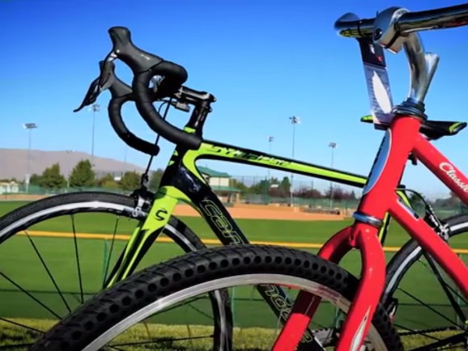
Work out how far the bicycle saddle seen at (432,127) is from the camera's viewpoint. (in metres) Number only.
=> 2.033
